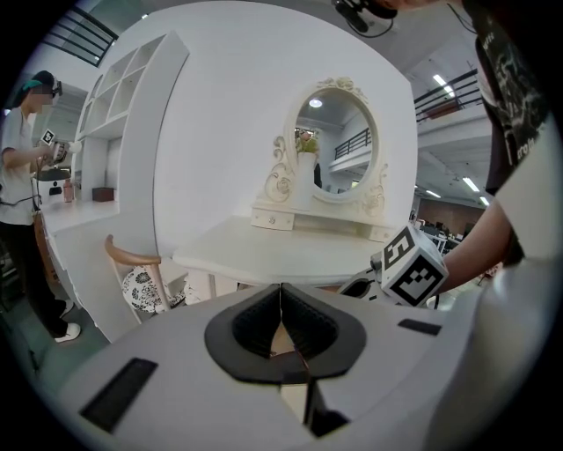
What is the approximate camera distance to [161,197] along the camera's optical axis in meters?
0.640

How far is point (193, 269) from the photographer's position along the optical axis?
0.245 m

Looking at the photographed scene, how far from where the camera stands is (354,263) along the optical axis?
33.3 centimetres

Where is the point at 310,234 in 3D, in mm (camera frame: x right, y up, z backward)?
(125, -54, -540)

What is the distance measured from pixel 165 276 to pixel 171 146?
0.695 meters

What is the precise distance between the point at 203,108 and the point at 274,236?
78.2 centimetres

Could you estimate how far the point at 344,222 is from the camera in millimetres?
651

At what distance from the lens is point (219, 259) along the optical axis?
0.270 meters

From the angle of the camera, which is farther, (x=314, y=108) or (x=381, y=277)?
(x=314, y=108)

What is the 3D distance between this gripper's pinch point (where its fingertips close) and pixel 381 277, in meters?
0.147

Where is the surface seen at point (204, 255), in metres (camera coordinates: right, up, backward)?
(-0.172, -0.077, -0.270)

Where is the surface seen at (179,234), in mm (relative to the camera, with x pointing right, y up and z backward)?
(-618, -79, -690)

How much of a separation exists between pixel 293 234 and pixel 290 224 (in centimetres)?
5.3

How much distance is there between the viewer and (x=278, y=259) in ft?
1.019

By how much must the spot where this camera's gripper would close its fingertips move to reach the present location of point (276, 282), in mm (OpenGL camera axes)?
(-16, -65, -137)

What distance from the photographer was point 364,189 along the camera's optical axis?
0.624 metres

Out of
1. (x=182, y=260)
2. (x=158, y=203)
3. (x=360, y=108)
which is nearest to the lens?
(x=182, y=260)

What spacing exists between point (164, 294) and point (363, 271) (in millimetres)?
603

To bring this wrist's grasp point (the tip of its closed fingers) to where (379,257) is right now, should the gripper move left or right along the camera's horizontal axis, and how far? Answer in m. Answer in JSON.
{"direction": "right", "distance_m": 0.140}

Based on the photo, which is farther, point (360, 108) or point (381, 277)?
point (360, 108)

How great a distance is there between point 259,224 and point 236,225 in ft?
0.325

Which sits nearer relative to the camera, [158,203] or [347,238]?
[347,238]

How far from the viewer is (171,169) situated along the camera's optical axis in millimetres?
606

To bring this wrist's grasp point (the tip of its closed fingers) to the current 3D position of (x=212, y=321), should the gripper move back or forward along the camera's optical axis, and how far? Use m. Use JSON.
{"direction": "back", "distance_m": 0.056}

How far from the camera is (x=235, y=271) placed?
0.243 m

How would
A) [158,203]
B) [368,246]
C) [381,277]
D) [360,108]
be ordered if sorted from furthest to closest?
[158,203] > [360,108] > [368,246] > [381,277]

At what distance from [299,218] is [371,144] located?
599 millimetres
